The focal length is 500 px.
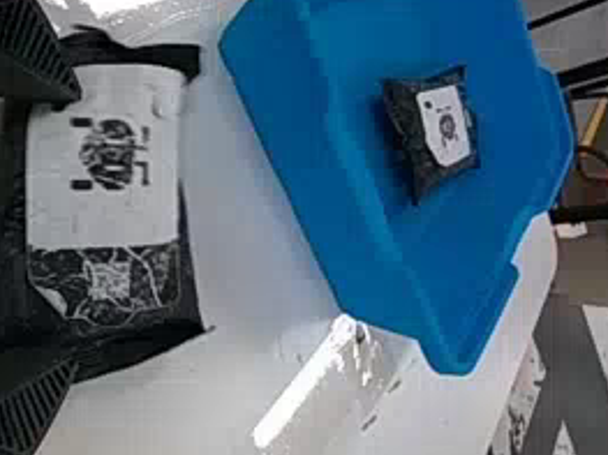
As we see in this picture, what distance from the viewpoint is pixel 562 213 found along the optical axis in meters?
1.266

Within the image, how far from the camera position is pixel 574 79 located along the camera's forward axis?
1074 mm

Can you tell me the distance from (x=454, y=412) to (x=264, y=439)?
0.692 ft

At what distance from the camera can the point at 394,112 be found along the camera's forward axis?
1.172 feet

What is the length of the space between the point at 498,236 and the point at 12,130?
0.315 m

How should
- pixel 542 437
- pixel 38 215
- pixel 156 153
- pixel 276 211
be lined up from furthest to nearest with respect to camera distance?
1. pixel 542 437
2. pixel 276 211
3. pixel 156 153
4. pixel 38 215

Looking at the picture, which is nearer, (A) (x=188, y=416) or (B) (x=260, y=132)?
(A) (x=188, y=416)

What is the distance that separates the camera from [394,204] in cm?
38.1

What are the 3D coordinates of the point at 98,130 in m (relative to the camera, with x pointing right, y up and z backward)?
(-0.070, 0.033, -0.165)

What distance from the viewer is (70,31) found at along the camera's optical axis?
20.6 centimetres

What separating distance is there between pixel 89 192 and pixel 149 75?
0.049 m

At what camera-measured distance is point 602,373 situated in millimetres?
3528

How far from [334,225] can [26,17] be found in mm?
181

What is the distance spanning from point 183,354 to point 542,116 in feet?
1.255

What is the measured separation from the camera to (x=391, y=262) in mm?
246

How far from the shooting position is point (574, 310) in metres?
3.275

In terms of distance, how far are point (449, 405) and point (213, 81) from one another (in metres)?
0.309

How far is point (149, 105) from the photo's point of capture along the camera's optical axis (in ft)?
0.577

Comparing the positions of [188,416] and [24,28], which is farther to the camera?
[188,416]

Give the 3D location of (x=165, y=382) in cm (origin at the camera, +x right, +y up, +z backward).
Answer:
(-6.2, -7.0, -22.1)

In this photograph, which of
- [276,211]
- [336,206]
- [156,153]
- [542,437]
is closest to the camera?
[156,153]

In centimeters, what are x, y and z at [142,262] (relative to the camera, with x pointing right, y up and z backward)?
(-5.6, -1.2, -17.0)

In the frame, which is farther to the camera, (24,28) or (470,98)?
(470,98)
